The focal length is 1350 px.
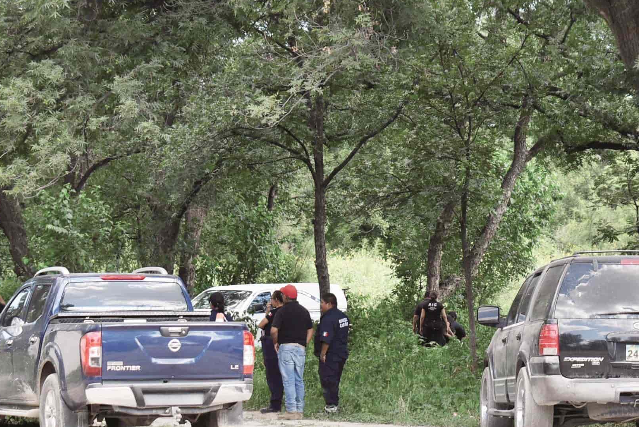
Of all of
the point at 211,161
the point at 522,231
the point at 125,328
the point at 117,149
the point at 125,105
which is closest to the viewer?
the point at 125,328

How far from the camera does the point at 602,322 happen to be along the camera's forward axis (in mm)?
12540

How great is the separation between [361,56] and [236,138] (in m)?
10.3

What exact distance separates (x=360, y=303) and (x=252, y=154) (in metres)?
10.9

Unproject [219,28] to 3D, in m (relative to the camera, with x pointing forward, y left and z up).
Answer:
(18.88, 1.39, 2.58)

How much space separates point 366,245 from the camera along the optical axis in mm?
41217

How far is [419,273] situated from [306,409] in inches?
734

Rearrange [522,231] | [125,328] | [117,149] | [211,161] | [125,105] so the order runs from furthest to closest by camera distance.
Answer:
[522,231] → [211,161] → [117,149] → [125,105] → [125,328]

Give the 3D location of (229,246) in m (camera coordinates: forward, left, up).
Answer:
(37.96, 2.49, -0.91)

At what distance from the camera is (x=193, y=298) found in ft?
118

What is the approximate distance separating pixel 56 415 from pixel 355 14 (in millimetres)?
6821

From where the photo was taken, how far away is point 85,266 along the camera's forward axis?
89.1 feet

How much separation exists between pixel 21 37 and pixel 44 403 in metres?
6.81

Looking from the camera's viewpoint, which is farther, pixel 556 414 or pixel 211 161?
pixel 211 161

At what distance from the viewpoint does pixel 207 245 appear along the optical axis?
3942 centimetres

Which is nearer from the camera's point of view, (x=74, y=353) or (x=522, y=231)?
(x=74, y=353)

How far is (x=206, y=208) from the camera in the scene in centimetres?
3252

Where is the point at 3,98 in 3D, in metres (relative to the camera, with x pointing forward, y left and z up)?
(17.83, 4.10, 1.49)

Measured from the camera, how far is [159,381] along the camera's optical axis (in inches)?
515

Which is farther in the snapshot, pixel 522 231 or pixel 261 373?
pixel 522 231

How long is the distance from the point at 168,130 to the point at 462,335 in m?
13.9

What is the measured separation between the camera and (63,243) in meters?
26.5

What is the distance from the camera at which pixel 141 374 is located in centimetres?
1305
